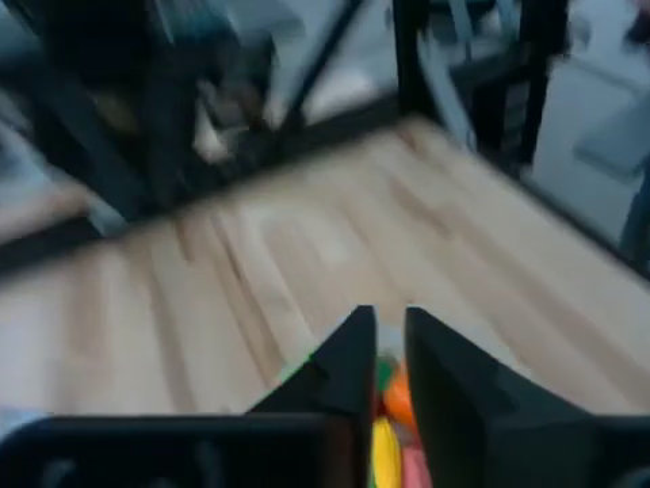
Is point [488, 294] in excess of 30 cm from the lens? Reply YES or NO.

YES.

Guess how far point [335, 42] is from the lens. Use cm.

Roughly 59.3 cm from the viewpoint.

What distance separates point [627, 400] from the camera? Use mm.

Depth: 309 mm.

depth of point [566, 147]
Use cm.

Roughly 71.7 cm from the viewpoint.

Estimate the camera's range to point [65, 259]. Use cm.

About 55.6 cm from the camera.

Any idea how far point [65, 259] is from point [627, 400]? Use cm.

Straight line: 60.4 cm.

